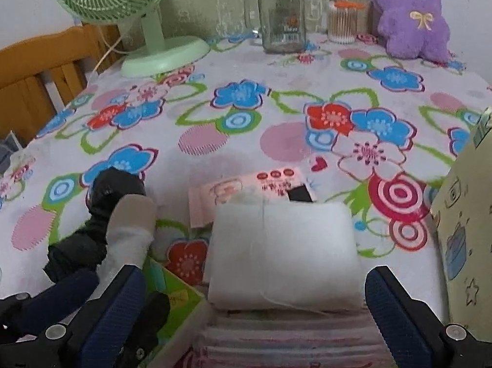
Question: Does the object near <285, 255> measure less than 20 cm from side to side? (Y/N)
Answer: Y

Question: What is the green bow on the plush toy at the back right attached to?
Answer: The bow on the plush toy is yellow, not green, and it is at the toy's neck.

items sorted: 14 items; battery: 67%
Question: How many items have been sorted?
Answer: 14 items

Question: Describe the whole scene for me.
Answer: A table is covered with a white cloth printed with colourful flowers and circles, and a white wrapped bundle sits near the middle among a few packets. Dark gripper fingers reach in from the bottom of the view. A pale green fan, a clear glass container and a purple plush toy stand towards the back.

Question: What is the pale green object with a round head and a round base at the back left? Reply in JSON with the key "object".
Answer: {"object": "fan"}

